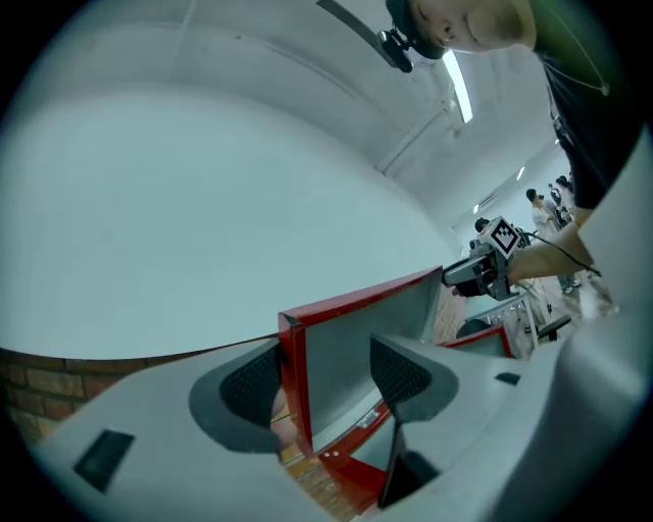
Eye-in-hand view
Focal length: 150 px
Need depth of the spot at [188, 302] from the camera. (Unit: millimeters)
188 millimetres
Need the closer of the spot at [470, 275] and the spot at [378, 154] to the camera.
the spot at [470, 275]
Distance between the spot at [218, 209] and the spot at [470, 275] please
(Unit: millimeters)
552 millimetres
